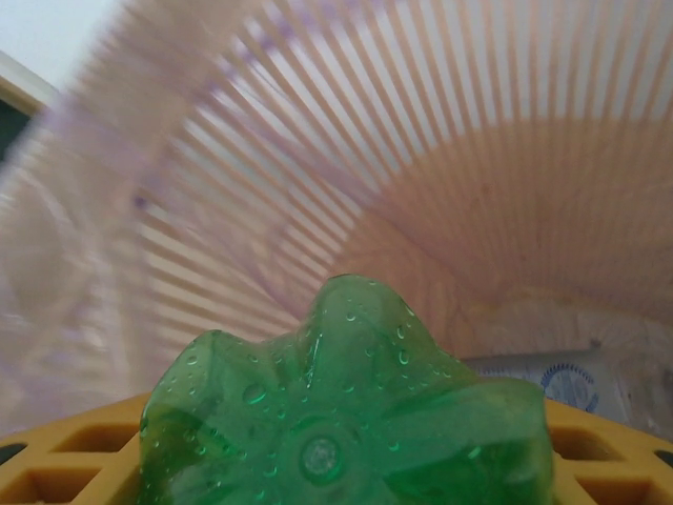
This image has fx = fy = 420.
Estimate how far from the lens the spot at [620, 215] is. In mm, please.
179
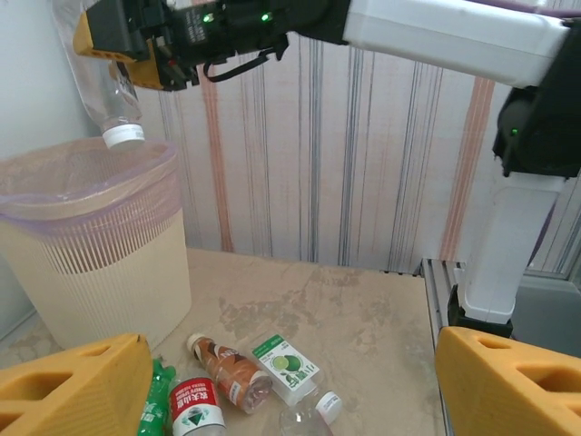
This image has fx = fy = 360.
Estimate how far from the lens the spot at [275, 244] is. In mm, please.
880
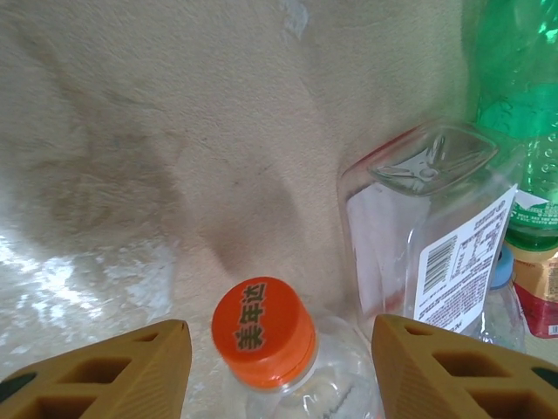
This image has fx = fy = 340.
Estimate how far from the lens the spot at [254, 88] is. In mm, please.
101
